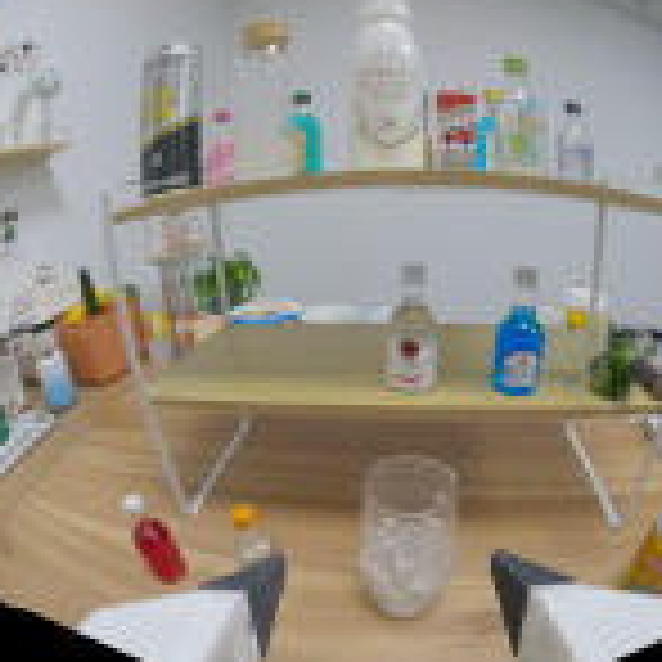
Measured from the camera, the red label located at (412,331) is twenty-eight centimetres away.
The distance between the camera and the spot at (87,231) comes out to one hundred ten centimetres.
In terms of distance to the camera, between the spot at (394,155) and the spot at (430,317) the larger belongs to the spot at (430,317).
